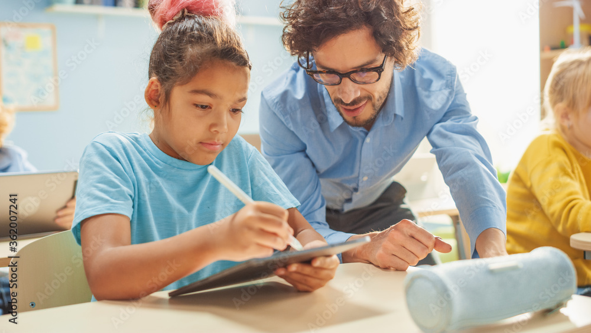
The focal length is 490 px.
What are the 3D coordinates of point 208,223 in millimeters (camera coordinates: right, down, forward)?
(-181, 118, 1006)

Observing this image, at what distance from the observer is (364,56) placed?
1211mm

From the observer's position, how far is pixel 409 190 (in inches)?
101

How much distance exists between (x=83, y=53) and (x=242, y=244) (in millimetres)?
3266

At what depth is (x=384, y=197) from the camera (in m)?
1.67

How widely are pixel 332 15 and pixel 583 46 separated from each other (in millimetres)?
1751

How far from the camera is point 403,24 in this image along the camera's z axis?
4.46 ft

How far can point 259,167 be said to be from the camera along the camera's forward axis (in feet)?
3.65

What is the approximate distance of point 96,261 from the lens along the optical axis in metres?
0.74

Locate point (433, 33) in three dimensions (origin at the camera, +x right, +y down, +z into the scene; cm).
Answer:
(108, -104, 379)

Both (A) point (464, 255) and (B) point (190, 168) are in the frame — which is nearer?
(B) point (190, 168)

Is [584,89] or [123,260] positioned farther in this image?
[584,89]

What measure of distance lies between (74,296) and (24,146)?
2.66 meters

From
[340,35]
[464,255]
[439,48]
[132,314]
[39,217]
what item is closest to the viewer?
[132,314]

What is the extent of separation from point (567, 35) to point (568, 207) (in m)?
1.35

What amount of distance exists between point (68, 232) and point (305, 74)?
0.80 metres

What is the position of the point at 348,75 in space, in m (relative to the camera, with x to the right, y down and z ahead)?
(0.13, -0.23, 1.21)

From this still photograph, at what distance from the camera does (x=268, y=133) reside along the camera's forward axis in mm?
1461

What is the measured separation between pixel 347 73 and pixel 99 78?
2771 mm

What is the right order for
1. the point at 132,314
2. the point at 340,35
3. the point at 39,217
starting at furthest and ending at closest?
the point at 39,217
the point at 340,35
the point at 132,314

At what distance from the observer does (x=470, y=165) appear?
114 centimetres

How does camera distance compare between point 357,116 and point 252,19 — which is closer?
point 357,116

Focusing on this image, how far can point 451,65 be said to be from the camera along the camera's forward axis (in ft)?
4.64
